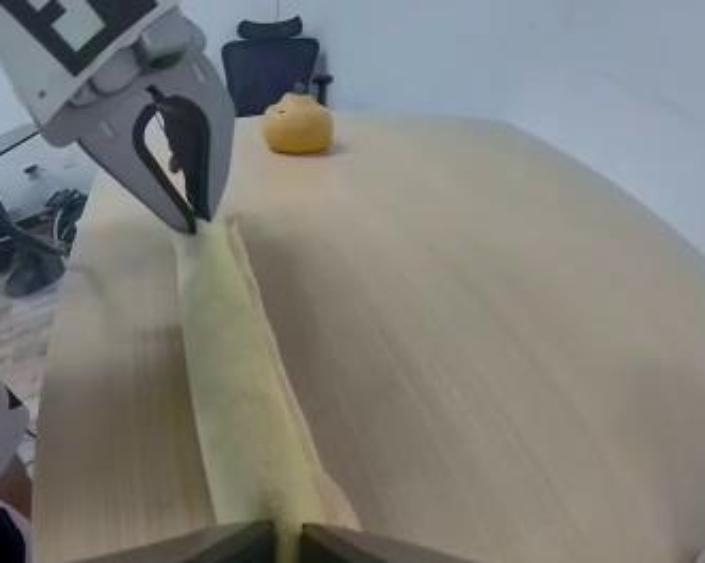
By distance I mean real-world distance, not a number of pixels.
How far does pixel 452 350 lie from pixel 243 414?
0.456 ft

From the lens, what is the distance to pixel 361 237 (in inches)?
11.53

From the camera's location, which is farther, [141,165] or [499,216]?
[499,216]

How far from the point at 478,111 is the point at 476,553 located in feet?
3.835

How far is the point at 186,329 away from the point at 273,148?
1.179 ft

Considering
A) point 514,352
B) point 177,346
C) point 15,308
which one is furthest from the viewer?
point 15,308

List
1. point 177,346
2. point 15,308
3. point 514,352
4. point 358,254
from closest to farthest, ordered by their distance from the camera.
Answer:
point 177,346, point 514,352, point 358,254, point 15,308

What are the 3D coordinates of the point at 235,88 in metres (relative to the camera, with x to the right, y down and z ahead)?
(-0.578, -1.067, 1.615)

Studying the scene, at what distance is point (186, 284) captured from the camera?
0.590ft

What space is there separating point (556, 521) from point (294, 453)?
0.144 metres

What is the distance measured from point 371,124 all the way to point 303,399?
22.90 inches

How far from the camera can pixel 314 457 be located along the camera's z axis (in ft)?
0.447

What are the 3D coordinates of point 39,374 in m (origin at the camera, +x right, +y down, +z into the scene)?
(-1.221, 0.294, 0.863)

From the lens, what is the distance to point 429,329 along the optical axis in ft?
0.709

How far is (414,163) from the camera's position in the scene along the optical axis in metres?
0.469

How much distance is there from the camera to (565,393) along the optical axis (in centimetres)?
19.2

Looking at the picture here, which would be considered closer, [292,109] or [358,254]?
[358,254]

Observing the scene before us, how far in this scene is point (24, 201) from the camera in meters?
1.526

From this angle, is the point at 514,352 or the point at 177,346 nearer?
the point at 177,346

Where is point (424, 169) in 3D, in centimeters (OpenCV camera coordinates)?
(10.0, -15.4, 45.2)

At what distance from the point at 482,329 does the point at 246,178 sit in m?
0.306

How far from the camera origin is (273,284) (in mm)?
229

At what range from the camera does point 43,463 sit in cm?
10.1
